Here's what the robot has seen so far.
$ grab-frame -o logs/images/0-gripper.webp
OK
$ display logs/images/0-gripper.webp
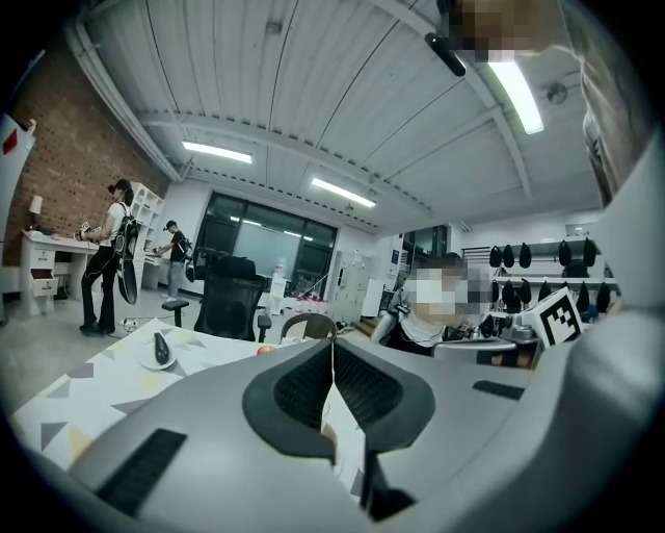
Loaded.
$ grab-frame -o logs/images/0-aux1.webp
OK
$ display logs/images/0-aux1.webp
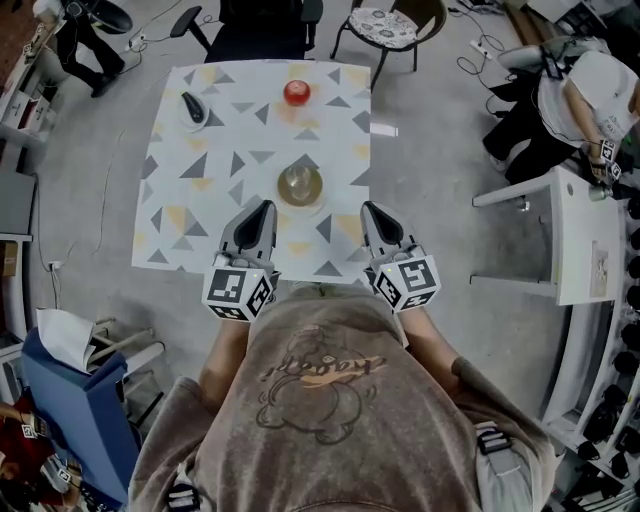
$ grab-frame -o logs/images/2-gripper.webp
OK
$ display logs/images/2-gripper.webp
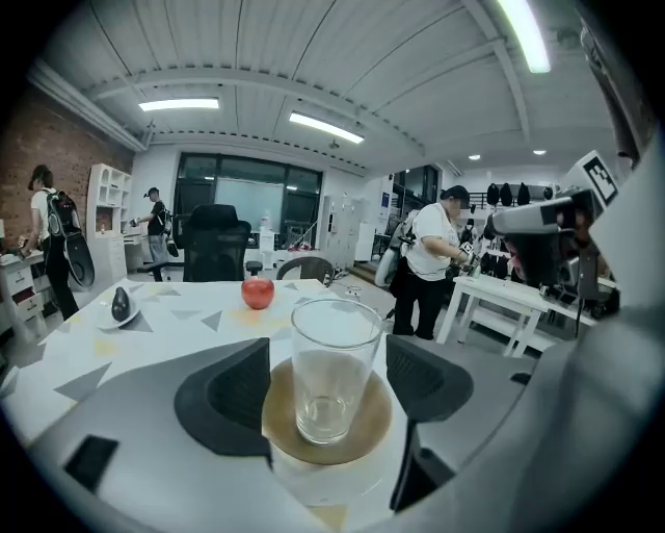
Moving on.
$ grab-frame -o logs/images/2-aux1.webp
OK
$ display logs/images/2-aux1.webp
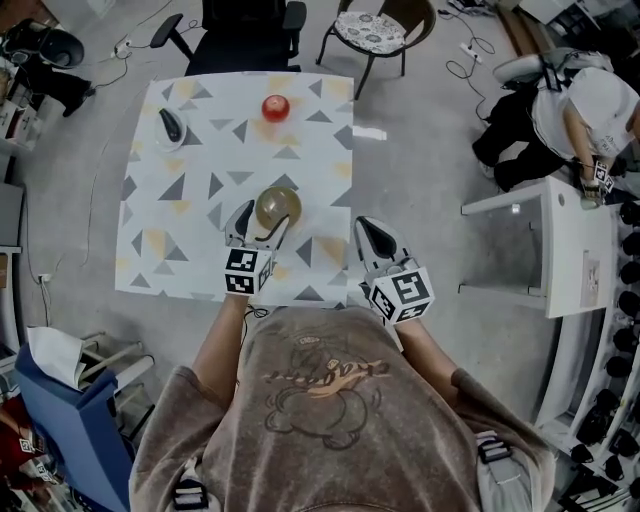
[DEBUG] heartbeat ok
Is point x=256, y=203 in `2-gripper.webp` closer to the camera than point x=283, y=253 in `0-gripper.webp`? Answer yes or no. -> Yes.
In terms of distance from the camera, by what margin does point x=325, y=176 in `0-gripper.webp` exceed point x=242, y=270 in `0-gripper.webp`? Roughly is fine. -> Approx. 1.6 metres.
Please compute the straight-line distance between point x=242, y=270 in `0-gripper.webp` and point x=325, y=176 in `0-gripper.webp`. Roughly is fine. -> Approx. 2.4 metres.
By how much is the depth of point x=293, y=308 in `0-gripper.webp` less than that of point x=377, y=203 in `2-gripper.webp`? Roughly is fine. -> 1.2 metres.
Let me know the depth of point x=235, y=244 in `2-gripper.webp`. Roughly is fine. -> Approx. 1.0 metres.
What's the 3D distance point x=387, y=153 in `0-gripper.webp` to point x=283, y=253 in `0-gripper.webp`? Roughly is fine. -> Approx. 3.3 metres.
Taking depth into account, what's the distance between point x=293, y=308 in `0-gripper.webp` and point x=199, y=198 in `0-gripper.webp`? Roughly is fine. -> Approx. 3.5 metres.
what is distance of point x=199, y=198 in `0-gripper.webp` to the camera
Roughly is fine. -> Approx. 2.9 metres.
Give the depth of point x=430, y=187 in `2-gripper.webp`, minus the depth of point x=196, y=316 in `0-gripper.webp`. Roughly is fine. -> 4.4 metres.
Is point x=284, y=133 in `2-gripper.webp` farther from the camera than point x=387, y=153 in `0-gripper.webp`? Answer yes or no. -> Yes.
